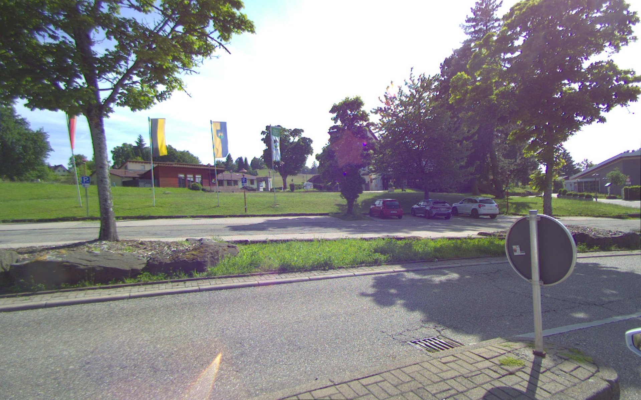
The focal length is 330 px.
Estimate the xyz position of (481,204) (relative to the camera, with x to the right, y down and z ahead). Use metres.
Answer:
(12.20, 0.13, 25.28)

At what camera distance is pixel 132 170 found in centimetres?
6929

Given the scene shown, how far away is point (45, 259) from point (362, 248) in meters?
6.36

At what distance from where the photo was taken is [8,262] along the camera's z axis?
4971 millimetres

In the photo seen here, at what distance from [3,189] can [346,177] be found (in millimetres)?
33551

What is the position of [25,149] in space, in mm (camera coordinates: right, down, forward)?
(-52999, -9107, 58600)

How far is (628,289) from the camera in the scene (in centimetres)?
592

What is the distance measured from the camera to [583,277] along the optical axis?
6.82m

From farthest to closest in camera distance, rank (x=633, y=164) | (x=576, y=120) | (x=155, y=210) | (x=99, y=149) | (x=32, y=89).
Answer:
(x=633, y=164)
(x=155, y=210)
(x=576, y=120)
(x=99, y=149)
(x=32, y=89)

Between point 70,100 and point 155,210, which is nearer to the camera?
point 70,100

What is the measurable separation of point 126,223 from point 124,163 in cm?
6181

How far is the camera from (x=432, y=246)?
9.13 metres

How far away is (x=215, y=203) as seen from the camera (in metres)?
28.6

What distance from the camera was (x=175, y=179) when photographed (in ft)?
222

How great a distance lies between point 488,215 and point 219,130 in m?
23.3

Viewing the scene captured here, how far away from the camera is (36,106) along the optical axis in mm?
6281

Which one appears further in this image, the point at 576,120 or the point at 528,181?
the point at 528,181

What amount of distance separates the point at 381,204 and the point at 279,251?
17750mm

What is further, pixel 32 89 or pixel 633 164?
pixel 633 164

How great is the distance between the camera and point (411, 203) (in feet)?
105

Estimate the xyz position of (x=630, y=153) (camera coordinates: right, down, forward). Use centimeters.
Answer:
(5975, -913, 6379)

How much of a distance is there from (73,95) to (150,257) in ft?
10.8

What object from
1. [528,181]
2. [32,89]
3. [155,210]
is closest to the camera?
[32,89]
